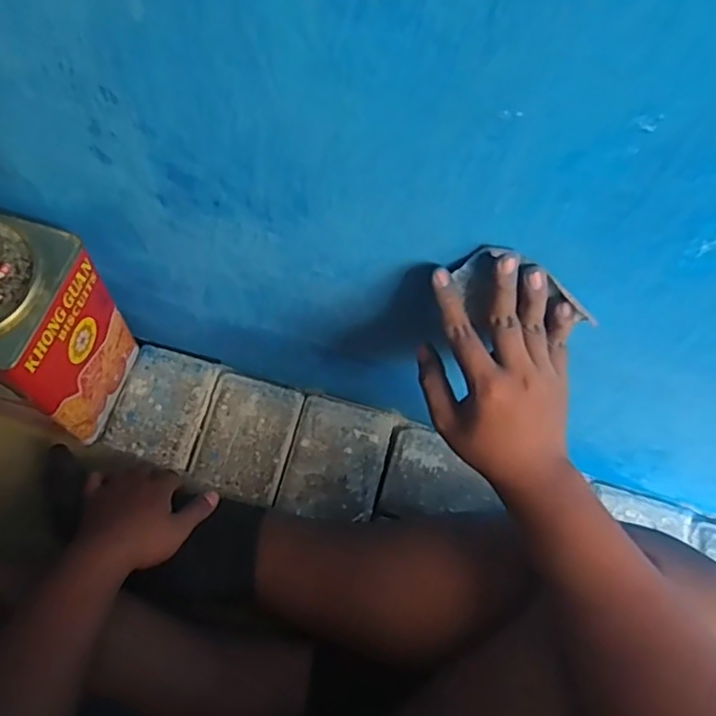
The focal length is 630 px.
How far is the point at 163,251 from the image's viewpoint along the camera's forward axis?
564mm

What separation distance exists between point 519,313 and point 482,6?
0.720 ft

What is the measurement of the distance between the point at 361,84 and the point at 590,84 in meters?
0.11

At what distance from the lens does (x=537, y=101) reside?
330 millimetres

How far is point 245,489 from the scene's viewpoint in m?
0.70

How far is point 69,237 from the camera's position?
544mm

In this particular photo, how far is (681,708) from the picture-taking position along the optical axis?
395 mm

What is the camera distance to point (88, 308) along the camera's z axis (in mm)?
587

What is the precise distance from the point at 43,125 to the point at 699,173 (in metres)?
0.42

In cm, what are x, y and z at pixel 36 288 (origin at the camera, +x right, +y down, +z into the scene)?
(-28.8, -6.2, 52.4)

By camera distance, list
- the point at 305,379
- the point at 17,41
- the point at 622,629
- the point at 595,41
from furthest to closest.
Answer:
the point at 305,379 → the point at 622,629 → the point at 17,41 → the point at 595,41

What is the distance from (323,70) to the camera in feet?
1.11

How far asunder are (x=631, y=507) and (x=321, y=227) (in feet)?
1.61

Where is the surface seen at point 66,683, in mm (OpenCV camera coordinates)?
(-217, 241, 438)

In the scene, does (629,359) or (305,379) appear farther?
(305,379)

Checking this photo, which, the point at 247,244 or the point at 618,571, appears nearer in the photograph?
the point at 618,571

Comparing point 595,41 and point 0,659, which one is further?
point 0,659

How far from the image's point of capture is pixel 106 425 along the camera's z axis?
2.374 feet

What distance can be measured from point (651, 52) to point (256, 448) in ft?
1.80

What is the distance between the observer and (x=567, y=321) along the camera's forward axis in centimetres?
47.4

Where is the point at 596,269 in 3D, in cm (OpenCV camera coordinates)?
(15.0, -5.7, 43.4)

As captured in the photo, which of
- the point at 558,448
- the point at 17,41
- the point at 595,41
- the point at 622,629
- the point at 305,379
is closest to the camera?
the point at 595,41

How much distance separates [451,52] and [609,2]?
69mm
